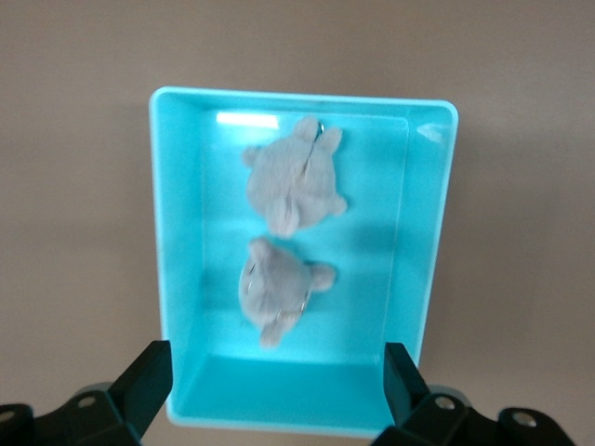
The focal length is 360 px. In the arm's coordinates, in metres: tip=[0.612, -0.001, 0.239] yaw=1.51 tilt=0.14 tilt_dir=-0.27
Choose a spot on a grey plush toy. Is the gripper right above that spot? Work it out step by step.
Grey plush toy: pixel (290, 190)
Going straight down, the gripper lands at: (297, 232)
Offset right in the picture ≈ -0.001 m
Offset up in the picture ≈ 0.057 m
Picture right, in the arm's axes = (cos(yaw), sin(yaw)) = (cos(1.51), sin(1.51)) = (0.061, 0.998)
Picture up, in the arm's axes = (-sin(yaw), cos(yaw)) = (-0.998, 0.061)
Move = offset right · picture right + offset up · picture up = -0.001 · (0.061, 0.998) + 0.057 · (-0.998, 0.061) = (-0.057, 0.002) m
Goal = tip + move = (0.612, -0.001) + (-0.057, 0.002) = (0.555, 0.001) m
Length of the move = √((-0.057)² + 0.002²) = 0.057 m
Lined up (within 0.02 m)? 0.057 ≥ 0.02, so no
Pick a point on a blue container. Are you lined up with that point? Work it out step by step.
Blue container: pixel (317, 385)
Going straight down, the gripper lands at: (297, 232)
Offset right in the picture ≈ 0.021 m
Offset up in the picture ≈ -0.177 m
Picture right, in the arm's axes = (cos(yaw), sin(yaw)) = (cos(1.51), sin(1.51)) = (0.061, 0.998)
Picture up, in the arm's axes = (-sin(yaw), cos(yaw)) = (-0.998, 0.061)
Move = offset right · picture right + offset up · picture up = 0.021 · (0.061, 0.998) + (-0.177) · (-0.998, 0.061) = (0.178, 0.010) m
Goal = tip + move = (0.612, -0.001) + (0.178, 0.010) = (0.790, 0.009) m
Length of the move = √(0.178² + 0.010²) = 0.178 m
Lined up (within 0.02 m)? 0.178 ≥ 0.02, so no
